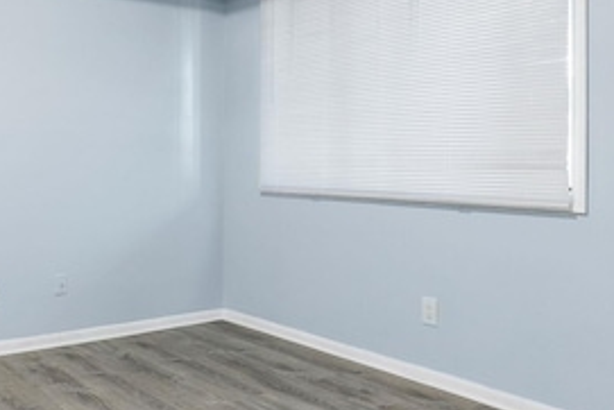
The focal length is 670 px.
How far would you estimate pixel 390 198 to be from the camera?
391cm

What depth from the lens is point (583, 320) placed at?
322 cm

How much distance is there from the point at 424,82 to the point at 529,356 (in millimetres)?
1434

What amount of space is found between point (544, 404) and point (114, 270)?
256cm

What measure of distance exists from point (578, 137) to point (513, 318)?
0.89m

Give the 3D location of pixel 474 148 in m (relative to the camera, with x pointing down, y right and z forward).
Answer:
(-0.29, 0.79, 3.54)

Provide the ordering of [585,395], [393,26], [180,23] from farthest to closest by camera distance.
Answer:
[180,23]
[393,26]
[585,395]

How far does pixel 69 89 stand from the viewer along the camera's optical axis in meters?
4.08

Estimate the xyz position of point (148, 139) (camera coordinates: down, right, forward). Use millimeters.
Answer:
(-455, -1101, 4519)

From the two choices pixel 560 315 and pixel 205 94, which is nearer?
pixel 560 315

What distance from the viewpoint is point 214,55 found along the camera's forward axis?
16.0 ft

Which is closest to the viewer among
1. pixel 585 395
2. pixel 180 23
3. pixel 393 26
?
pixel 585 395

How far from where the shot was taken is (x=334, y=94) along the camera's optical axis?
13.8ft

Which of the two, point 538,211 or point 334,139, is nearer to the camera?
point 538,211

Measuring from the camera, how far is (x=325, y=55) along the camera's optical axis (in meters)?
4.24

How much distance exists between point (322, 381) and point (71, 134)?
6.95ft

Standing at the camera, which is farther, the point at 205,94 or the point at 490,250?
the point at 205,94

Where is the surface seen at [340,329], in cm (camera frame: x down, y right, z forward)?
(74, 17, 422)

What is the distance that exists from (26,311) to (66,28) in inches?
71.1

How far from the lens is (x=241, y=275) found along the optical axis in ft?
16.1

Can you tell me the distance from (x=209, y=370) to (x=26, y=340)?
118 centimetres

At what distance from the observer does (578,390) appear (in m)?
3.25

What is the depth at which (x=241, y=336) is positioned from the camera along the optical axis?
4.57 metres
